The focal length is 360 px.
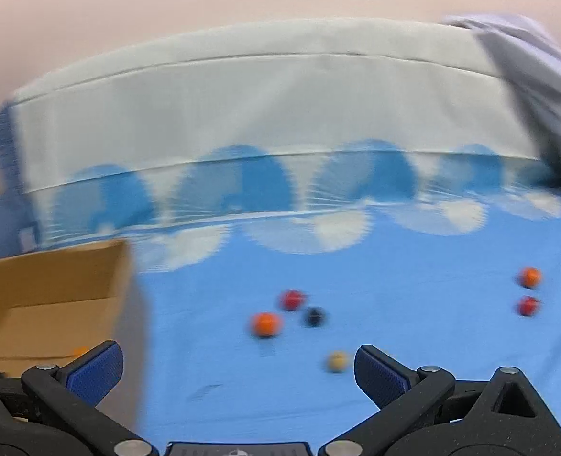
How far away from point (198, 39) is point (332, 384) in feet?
2.27

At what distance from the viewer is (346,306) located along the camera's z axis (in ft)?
1.75

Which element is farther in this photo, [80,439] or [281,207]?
[281,207]

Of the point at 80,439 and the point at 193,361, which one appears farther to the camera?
the point at 193,361

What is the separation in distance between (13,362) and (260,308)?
0.40 meters

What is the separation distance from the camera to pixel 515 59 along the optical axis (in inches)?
28.26

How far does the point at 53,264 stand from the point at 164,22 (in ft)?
2.08

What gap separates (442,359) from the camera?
0.42 m

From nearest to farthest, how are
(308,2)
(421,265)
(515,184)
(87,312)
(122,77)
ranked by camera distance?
1. (87,312)
2. (421,265)
3. (122,77)
4. (308,2)
5. (515,184)

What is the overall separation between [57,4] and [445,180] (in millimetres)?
1092

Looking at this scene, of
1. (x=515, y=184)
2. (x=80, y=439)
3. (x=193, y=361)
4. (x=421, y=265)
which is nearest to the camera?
(x=80, y=439)

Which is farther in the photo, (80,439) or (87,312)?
(87,312)

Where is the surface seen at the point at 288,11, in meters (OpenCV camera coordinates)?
(0.035, -0.542, 0.782)

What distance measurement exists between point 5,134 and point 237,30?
58.9 cm

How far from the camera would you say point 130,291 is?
0.45 meters

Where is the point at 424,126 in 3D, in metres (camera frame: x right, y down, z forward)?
(0.343, -0.243, 0.778)

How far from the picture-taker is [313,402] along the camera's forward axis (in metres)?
0.39

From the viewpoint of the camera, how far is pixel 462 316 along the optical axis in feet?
1.61

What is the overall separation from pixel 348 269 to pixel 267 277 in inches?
5.63

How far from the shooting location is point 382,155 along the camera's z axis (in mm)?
782

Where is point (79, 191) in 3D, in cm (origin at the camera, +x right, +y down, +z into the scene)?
(-44.0, -8.9, 70.4)

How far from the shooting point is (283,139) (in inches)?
29.63

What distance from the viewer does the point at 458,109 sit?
0.78 metres
